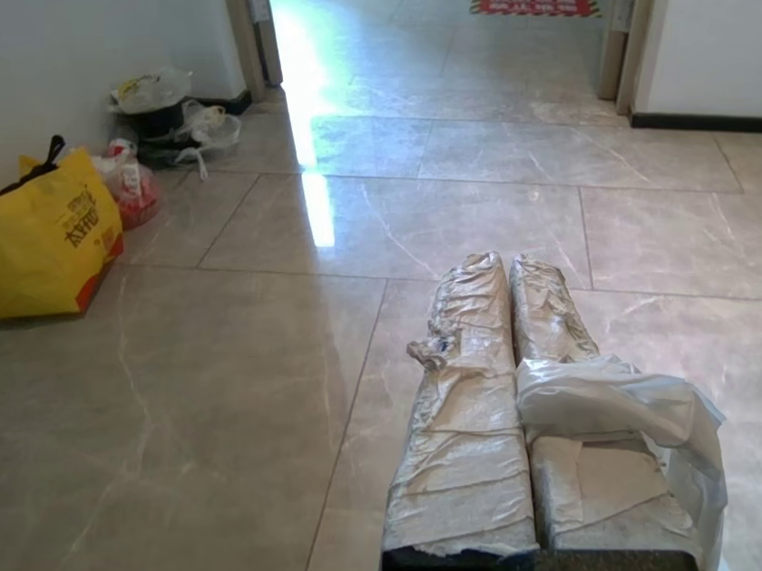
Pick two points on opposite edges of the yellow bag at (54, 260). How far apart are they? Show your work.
Physical span ≈ 25.2 cm
Edges: (11, 185), (83, 311)
Span in the image = √((83 - 11)² + (311 - 185)²) = 145 px
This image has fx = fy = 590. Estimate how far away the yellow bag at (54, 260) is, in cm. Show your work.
Distance = focal length · physical span / span in the image = 590 · 25.2 / 145 = 102.5 cm
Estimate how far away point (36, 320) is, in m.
1.12
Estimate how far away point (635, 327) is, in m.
1.11
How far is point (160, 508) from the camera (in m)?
0.83
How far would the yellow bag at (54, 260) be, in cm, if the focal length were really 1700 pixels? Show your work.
Distance = focal length · physical span / span in the image = 1700 · 25.2 / 145 = 295.4 cm
